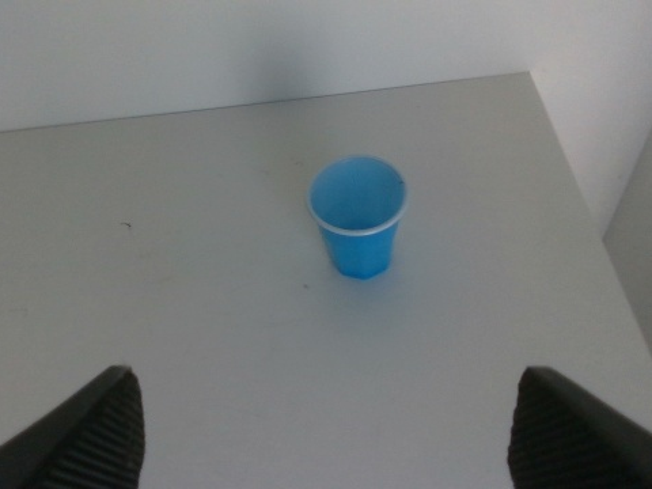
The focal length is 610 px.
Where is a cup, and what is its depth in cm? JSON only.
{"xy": [357, 190], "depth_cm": 45.1}
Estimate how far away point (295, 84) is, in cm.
58.6
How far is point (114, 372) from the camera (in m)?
0.11
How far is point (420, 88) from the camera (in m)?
0.59
